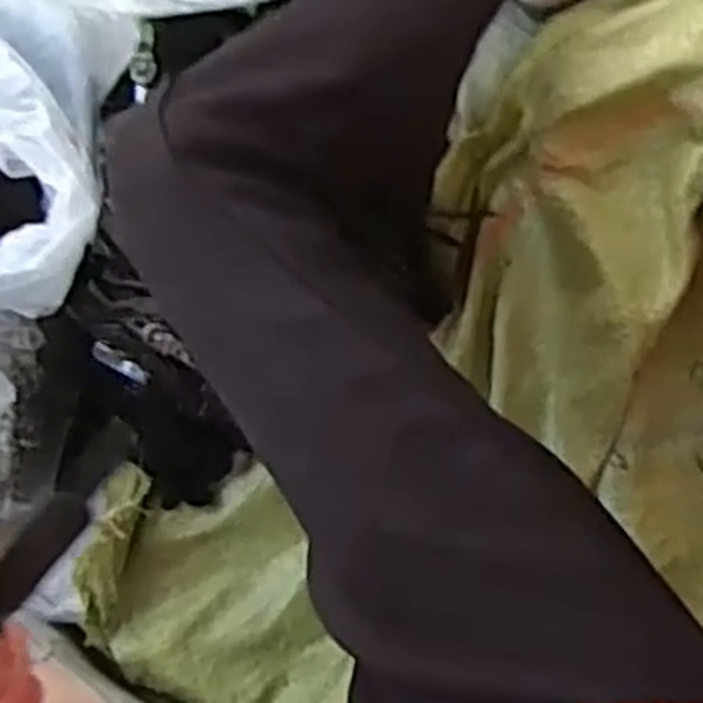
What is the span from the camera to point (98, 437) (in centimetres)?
78.8

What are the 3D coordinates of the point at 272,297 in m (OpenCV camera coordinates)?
(-0.032, -0.022, 0.426)

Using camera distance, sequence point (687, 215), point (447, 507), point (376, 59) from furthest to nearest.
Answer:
1. point (687, 215)
2. point (376, 59)
3. point (447, 507)

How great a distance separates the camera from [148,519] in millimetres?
730

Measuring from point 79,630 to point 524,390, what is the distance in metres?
0.359

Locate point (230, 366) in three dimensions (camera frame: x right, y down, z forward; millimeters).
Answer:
(-52, 7, 447)

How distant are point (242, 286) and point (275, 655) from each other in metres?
0.382

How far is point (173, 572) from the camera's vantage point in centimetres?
73.1

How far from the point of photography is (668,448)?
0.676m

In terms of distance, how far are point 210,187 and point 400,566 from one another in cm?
17.4

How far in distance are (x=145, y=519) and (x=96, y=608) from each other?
68 mm

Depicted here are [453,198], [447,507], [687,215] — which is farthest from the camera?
[453,198]

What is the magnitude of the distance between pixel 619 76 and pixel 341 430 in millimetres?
335

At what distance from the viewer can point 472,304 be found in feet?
2.288

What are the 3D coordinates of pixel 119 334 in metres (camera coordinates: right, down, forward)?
(-0.156, -0.011, 0.705)

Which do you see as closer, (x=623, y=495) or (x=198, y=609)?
(x=623, y=495)

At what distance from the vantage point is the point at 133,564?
2.389 feet

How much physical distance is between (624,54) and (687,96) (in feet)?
0.149

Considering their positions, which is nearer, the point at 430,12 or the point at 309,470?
the point at 309,470

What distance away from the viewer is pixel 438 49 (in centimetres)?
55.6

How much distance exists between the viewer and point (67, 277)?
667 millimetres

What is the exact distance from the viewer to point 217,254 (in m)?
0.433

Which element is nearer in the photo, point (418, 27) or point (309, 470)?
point (309, 470)
